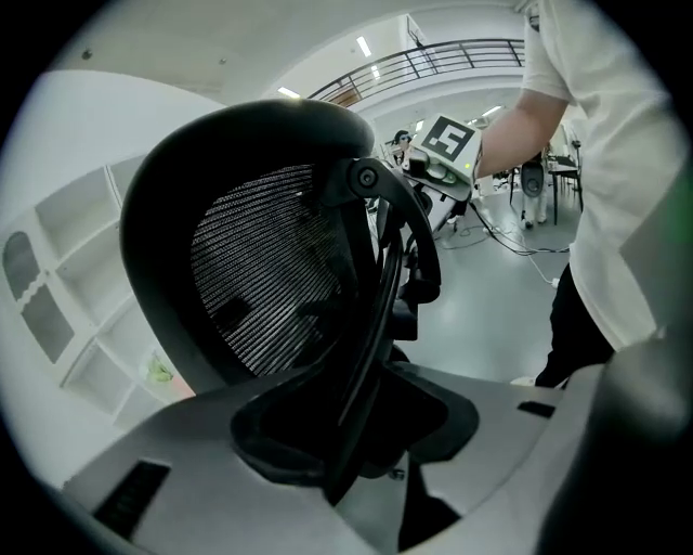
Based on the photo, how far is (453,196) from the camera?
0.552ft

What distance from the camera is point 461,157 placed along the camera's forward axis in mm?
136

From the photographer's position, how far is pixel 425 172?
175mm

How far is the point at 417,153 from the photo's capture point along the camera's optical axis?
0.16 m

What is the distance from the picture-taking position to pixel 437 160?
0.15 metres

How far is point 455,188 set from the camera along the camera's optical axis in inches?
6.51

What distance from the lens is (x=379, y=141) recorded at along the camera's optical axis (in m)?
2.87

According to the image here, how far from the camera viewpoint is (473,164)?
0.13 meters

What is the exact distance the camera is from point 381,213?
0.22 meters

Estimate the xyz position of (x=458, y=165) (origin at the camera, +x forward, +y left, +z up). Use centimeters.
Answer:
(14.0, -12.2, 12.4)
